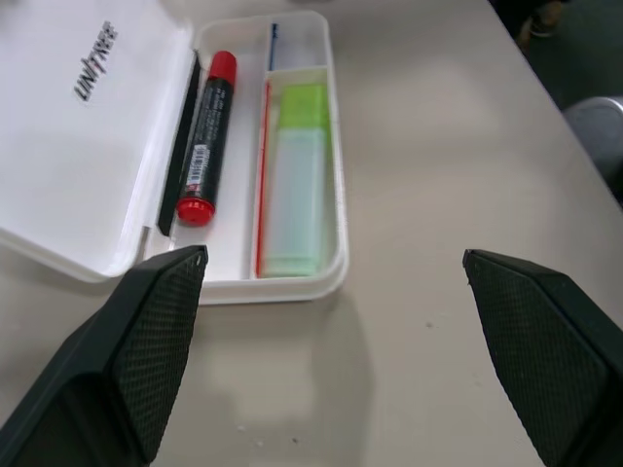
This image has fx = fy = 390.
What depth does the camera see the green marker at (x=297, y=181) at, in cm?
18.7 cm
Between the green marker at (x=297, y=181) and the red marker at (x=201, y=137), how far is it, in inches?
2.3 in
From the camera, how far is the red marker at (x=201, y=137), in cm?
20.1 cm
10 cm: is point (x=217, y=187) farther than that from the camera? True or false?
true
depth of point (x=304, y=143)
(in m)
0.197 m
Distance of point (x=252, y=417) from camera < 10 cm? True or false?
false
